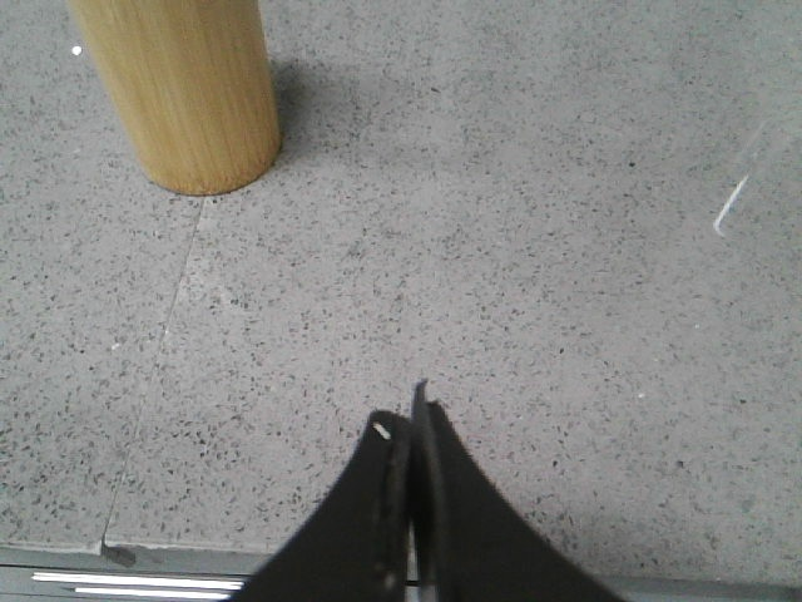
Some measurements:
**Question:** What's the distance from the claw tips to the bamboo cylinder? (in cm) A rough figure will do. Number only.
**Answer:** 22

